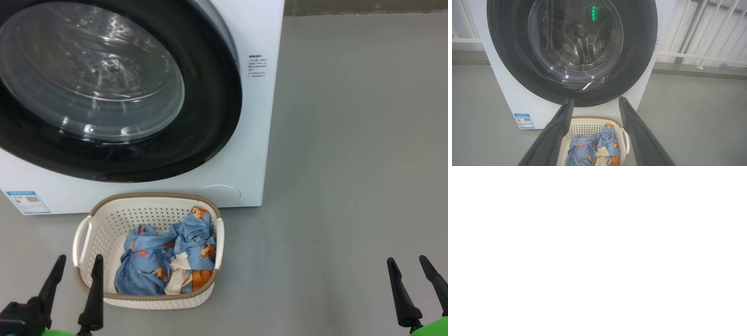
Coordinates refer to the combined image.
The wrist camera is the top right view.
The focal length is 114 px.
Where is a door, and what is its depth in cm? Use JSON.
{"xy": [636, 69], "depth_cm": 39.1}
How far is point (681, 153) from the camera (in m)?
0.545
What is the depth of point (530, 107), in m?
0.487
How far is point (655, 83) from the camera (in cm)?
113.9
